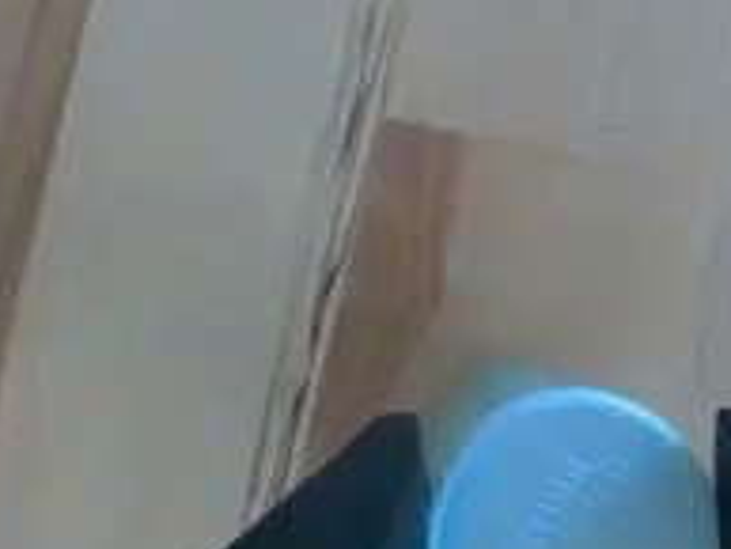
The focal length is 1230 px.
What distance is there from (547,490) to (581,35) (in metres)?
0.080

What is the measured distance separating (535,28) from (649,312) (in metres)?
0.042

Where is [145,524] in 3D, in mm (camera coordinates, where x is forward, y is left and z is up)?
(172, 30, -34)

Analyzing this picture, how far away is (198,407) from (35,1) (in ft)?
0.201

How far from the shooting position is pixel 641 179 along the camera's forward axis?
0.164 metres

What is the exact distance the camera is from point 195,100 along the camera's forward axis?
172 mm

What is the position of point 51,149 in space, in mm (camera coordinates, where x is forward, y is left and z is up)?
(175, 43, 17)

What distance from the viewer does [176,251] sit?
0.172 meters

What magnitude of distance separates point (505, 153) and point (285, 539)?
9.6 cm

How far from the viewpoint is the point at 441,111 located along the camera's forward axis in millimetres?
168

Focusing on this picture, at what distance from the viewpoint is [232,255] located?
0.171m

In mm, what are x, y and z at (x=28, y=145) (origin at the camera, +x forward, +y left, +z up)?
(175, 46, 18)

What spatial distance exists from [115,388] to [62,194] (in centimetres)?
2.8

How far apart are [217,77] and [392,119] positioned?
0.98 inches

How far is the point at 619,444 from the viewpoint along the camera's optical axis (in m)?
0.106

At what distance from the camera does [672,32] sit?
0.539 ft

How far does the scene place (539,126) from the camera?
16.6 centimetres

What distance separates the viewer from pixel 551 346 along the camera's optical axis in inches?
6.52
